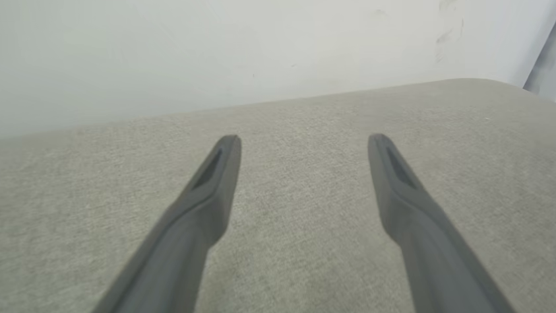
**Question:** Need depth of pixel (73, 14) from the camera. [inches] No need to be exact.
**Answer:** 14in.

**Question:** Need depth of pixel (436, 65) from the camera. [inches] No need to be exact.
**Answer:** 26in.

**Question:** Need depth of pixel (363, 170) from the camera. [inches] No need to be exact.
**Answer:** 10in.

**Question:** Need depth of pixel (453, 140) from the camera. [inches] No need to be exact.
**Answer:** 12in.

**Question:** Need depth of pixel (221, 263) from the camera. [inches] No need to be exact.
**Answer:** 7in.

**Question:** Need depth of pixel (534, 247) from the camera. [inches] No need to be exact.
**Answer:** 8in.

